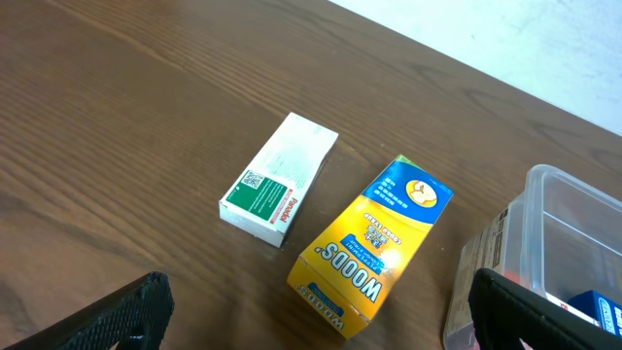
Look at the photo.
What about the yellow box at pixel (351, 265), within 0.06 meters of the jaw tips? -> no
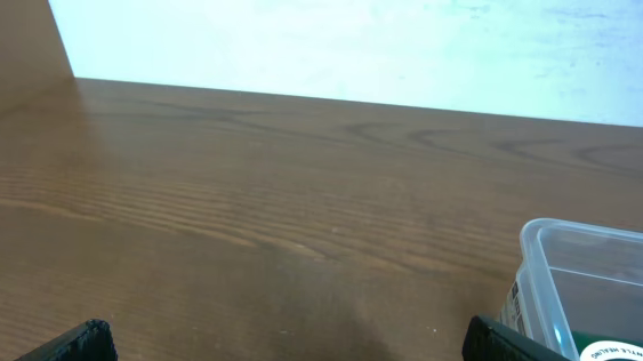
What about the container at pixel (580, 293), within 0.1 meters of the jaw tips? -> no
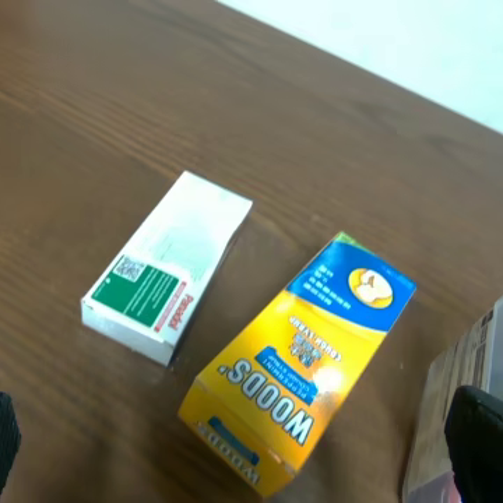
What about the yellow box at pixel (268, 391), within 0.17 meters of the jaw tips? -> yes
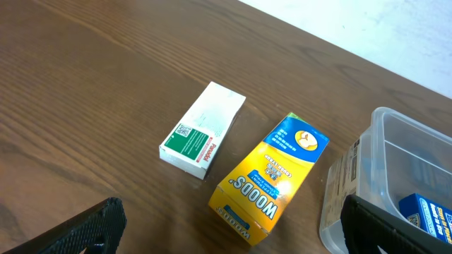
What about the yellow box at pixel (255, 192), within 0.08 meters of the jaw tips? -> no
